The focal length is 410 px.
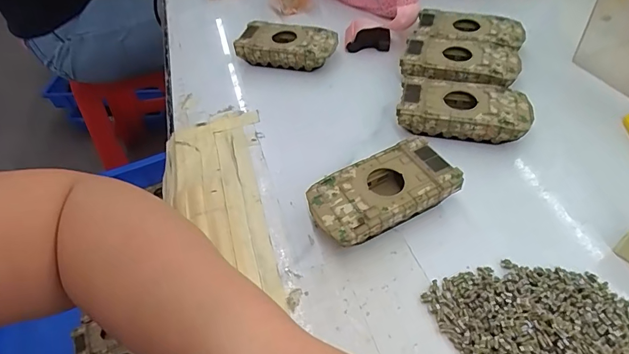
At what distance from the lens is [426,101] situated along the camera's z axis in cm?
32.4

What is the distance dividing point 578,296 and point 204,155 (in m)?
0.274

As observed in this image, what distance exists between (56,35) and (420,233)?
863mm

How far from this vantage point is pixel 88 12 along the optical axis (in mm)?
776

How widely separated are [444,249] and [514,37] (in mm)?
234

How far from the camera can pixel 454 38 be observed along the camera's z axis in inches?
15.11

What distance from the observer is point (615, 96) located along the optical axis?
349mm

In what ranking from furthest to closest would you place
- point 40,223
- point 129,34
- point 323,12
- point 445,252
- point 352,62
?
point 129,34, point 323,12, point 352,62, point 445,252, point 40,223

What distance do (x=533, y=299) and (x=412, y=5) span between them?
0.301 meters

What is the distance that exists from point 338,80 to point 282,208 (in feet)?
0.493

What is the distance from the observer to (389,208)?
261 millimetres

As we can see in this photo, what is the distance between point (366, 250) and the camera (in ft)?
0.883

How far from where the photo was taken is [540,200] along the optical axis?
0.288 meters

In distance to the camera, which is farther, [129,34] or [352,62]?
[129,34]

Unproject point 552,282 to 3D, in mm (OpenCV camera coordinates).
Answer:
(136, 61, 241)

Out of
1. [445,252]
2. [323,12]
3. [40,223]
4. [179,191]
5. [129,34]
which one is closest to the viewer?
[40,223]

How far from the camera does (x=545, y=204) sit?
287 millimetres

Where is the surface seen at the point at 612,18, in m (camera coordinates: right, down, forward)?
(0.303, -0.161, 0.429)

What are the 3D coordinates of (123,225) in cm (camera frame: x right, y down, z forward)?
(-10.5, 2.7, 22.4)

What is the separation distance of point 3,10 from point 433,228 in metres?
0.996

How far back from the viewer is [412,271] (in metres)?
0.258

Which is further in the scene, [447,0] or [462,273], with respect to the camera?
[447,0]

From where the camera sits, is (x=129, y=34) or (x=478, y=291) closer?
(x=478, y=291)
